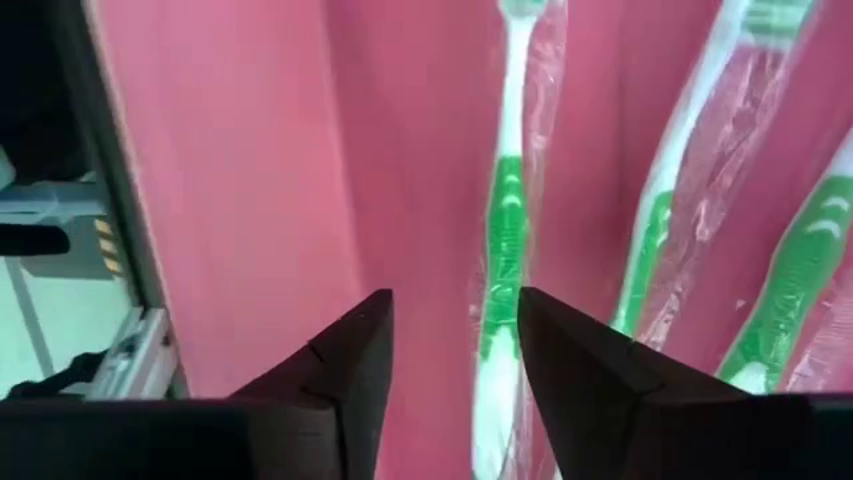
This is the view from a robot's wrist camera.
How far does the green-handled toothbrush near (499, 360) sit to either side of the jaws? 0.5 inches right
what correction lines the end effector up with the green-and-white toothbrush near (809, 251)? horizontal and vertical 3.2 inches right, 0.7 inches up
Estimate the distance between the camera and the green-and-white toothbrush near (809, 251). 4.0 inches
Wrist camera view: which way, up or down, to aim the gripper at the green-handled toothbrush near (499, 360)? Down
